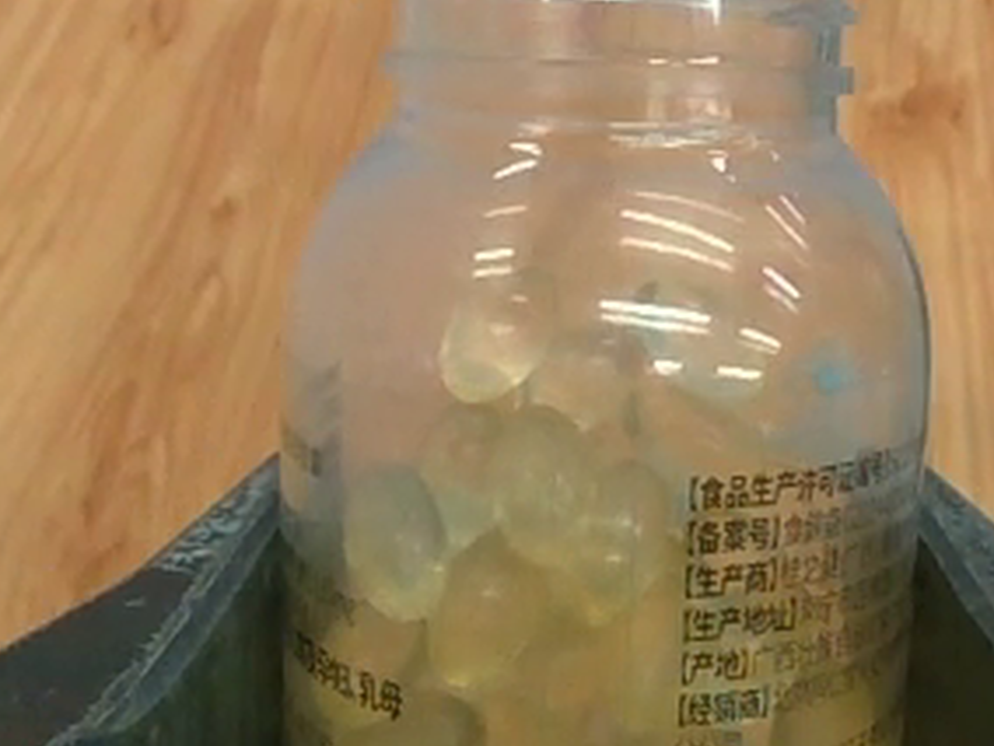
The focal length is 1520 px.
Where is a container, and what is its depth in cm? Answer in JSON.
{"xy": [603, 432], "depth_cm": 9.6}
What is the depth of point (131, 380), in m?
0.515
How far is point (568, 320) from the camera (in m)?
0.096
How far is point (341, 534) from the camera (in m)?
0.104
